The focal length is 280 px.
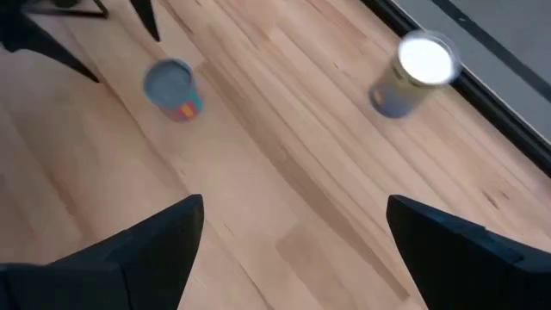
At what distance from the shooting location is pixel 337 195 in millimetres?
364

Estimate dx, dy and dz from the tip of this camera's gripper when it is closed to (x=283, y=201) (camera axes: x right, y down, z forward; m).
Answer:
(0.003, 0.038, 0.254)

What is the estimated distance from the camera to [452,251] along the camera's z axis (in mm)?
74

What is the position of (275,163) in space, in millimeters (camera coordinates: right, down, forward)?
(2, 8, 376)

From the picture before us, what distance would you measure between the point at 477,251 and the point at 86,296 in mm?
84

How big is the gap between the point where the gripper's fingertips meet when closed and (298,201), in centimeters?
25.7

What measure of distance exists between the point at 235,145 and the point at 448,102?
0.31 meters

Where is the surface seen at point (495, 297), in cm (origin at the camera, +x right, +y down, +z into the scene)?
(5.0, 3.2, 6.2)

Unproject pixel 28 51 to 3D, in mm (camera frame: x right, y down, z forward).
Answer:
(-377, -164, 427)

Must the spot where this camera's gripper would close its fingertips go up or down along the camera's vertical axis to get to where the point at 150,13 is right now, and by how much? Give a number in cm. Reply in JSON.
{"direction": "up", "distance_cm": 16.4}

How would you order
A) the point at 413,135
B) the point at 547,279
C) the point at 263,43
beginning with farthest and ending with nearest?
1. the point at 263,43
2. the point at 413,135
3. the point at 547,279

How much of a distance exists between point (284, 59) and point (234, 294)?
327 millimetres

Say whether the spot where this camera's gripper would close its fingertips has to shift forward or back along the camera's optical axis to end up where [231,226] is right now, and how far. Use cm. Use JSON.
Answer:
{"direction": "forward", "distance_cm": 24.5}

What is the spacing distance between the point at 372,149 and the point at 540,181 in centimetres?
22.7

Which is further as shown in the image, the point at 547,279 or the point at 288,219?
the point at 288,219

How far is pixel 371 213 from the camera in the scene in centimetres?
35.9

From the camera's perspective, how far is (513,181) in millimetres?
370

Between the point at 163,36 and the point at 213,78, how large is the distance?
0.364 feet

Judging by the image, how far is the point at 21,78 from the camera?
41.0 centimetres

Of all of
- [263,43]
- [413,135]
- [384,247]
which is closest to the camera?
[384,247]

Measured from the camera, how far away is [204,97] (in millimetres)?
401

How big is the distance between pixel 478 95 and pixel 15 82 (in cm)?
67.0

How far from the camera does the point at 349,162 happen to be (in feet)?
1.23

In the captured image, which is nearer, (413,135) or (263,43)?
(413,135)

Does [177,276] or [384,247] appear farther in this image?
[384,247]

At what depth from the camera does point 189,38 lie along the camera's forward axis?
42.6 cm

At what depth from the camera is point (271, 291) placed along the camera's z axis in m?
0.34
